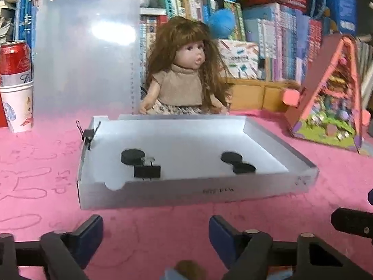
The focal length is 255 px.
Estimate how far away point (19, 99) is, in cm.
44.1
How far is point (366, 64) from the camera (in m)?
0.586
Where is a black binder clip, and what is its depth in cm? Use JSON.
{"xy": [148, 170], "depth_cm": 31.6}
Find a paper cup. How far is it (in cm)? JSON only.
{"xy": [16, 89], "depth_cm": 42.7}
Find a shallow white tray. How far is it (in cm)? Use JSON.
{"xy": [194, 190], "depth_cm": 26.8}
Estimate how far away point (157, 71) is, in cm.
50.6
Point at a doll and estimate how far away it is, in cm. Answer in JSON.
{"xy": [187, 79], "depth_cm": 50.9}
